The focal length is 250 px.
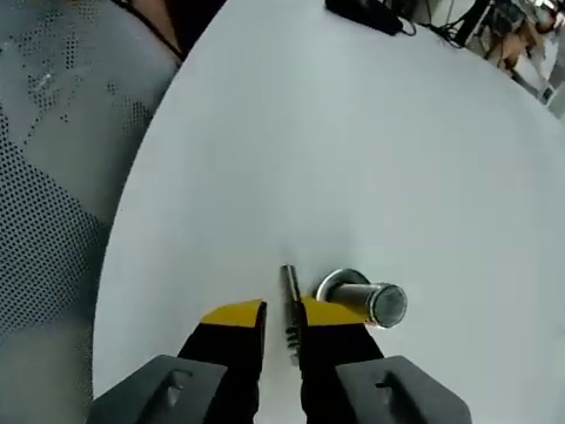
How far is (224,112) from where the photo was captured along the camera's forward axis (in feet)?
0.610

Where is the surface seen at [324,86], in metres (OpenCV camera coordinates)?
(0.041, -0.115, 0.206)

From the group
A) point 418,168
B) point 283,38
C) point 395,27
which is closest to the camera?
point 418,168

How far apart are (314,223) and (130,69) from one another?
0.198m

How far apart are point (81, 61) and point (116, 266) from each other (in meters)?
0.154

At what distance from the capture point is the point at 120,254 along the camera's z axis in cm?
14.5

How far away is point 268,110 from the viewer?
19.0 centimetres

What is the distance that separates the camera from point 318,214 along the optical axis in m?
0.169

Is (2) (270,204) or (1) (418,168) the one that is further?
(1) (418,168)

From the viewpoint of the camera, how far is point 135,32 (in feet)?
0.475

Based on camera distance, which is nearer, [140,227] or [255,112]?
[140,227]

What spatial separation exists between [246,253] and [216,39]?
0.744ft

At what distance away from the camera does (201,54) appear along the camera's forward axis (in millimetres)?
206

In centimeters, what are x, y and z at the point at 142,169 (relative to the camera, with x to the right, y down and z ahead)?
(-10.5, -3.0, 16.4)

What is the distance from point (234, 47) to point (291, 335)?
0.263m

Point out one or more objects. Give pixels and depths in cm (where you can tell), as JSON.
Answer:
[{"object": "white desk", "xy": [347, 120], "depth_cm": 19.6}, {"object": "thin gray rod", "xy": [291, 302]}, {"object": "stud", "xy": [362, 297], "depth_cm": 9.8}, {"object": "black mouse", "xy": [363, 11], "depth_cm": 23.9}]

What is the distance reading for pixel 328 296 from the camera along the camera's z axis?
0.138m

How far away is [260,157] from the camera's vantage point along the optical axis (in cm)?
17.7
